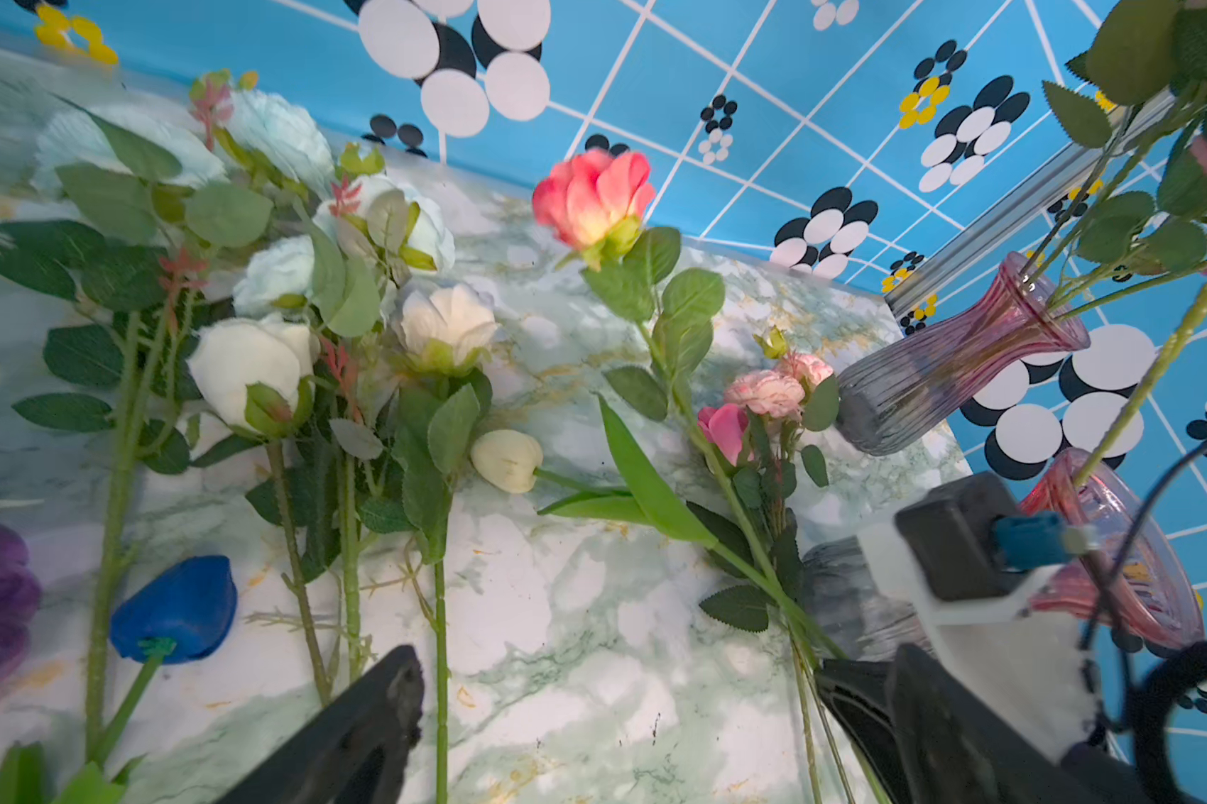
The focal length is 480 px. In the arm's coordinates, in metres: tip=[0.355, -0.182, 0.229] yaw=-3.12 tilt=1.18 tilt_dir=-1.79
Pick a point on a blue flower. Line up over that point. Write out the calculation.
Blue flower: pixel (177, 607)
Going straight down, the gripper lands at: (440, 737)
Offset right in the picture ≈ -0.120 m
Offset up in the picture ≈ 0.039 m
Picture right, in the arm's axes = (cos(yaw), sin(yaw)) = (cos(-3.12), sin(-3.12)) = (-1.000, -0.022)
Picture up, in the arm's axes = (-sin(yaw), cos(yaw)) = (0.022, -1.000)
Move = offset right × picture right + offset up × picture up = -0.120 × (-1.000, -0.022) + 0.039 × (0.022, -1.000) = (0.121, -0.036) m
Target = tip + move = (0.355, -0.182) + (0.121, -0.036) = (0.476, -0.218) m
Distance to move = √(0.121² + (-0.036)²) = 0.126 m
Lined up already (within 0.02 m)? 0.126 ≥ 0.02, so no
